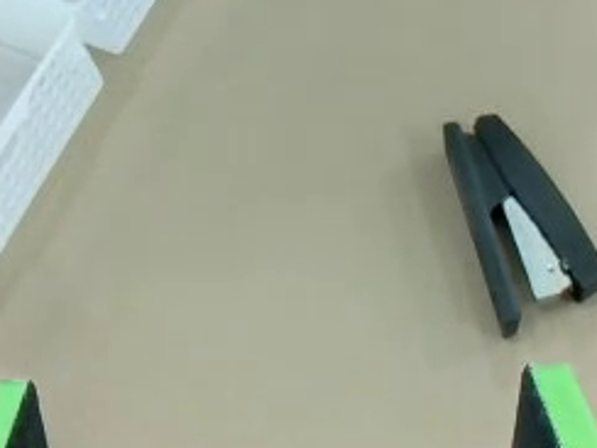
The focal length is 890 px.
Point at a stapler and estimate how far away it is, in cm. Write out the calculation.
Pixel: (507, 192)
Opposite edges: (471, 232), (564, 201)
Apparent size = √((564 − 471)² + (232 − 201)²) = 98 px
Real size ≈ 5.3 cm
Depth = focal length × real size ÷ apparent size = 890 × 5.3 ÷ 98 = 48.1 cm
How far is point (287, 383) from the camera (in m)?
0.48
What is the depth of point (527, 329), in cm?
45.4
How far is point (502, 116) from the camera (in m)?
0.51
